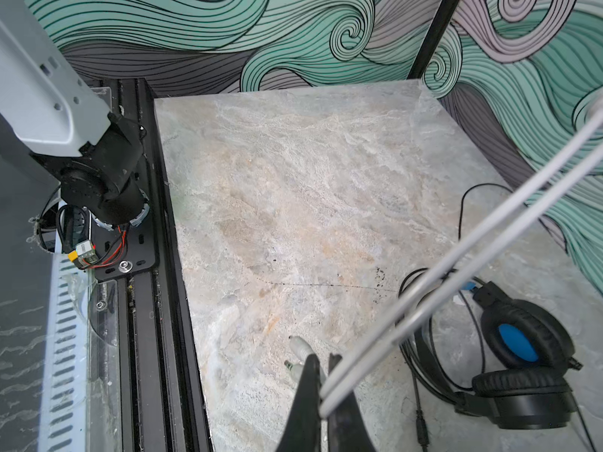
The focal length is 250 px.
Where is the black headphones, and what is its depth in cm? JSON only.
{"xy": [522, 396], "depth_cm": 28.9}
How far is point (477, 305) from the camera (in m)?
0.435
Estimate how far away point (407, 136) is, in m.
0.625
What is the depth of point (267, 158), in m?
0.503
